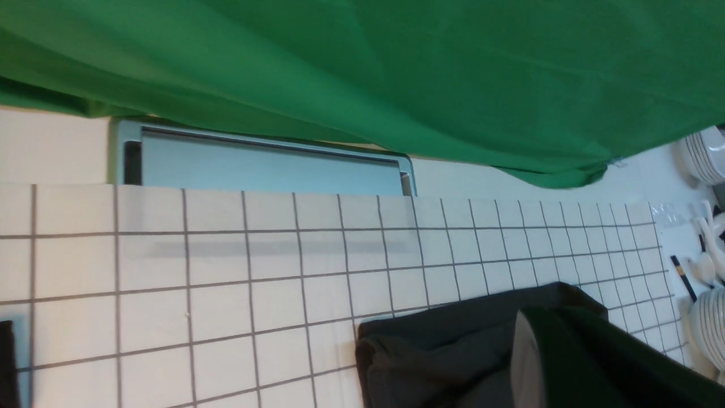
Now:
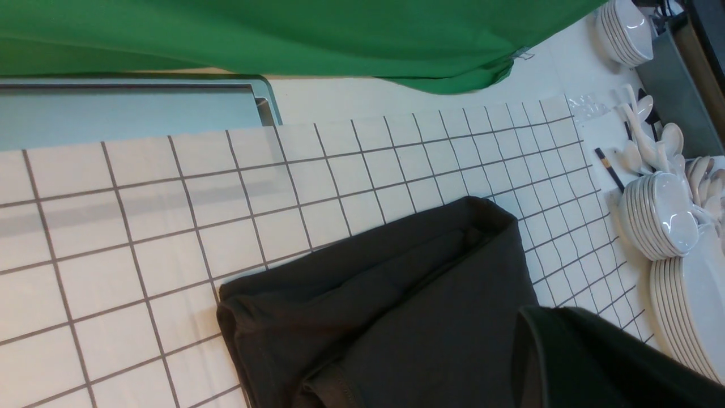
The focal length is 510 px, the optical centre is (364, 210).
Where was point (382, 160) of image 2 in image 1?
[490, 238]
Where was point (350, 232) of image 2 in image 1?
[459, 297]
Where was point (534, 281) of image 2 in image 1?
hidden
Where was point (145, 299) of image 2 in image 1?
[305, 325]
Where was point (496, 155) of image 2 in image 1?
[585, 248]
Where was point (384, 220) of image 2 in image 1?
[487, 291]
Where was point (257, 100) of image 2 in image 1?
[401, 173]
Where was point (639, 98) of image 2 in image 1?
[714, 214]
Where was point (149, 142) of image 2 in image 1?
[322, 197]
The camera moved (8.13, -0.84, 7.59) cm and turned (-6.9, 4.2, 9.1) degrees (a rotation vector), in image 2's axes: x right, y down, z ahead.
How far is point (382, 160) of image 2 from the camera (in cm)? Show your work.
Match in image 1: (490, 238)
Lens distortion: small
With the camera's turn undone = (490, 238) rotated by (6.9, -4.2, -9.1) degrees = (449, 160)
Parallax in x = 449 - 382 = 67 px
Pixels from centre = 449 - 364 = 85 px
Depth = (focal length * move right - pixels from centre * move ahead) / parallax = (510 * 8.13 - 85 * 7.59) / 67 = (4146.3 - 645.15) / 67 = 3501.15 / 67 = 52.3 cm
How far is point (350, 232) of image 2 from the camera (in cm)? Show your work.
Match in image 1: (459, 297)
Lens distortion: small
With the camera's turn undone = (459, 297) rotated by (6.9, -4.2, -9.1) degrees = (427, 222)
Parallax in x = 427 - 350 = 77 px
Pixels from centre = 427 - 364 = 63 px
Depth = (focal length * move right - pixels from centre * move ahead) / parallax = (510 * 8.13 - 63 * 7.59) / 77 = (4146.3 - 478.17) / 77 = 3668.13 / 77 = 47.6 cm
